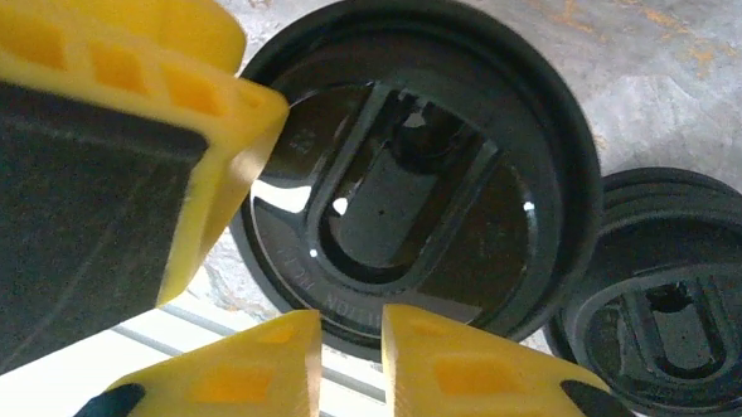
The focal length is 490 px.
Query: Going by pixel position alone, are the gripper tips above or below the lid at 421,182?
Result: below
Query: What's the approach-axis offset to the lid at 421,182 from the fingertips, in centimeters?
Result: 1.3 cm
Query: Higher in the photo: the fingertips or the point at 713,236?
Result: the point at 713,236
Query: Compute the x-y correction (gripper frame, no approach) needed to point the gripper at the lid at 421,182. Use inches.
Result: right 0.5 in, up 1.0 in
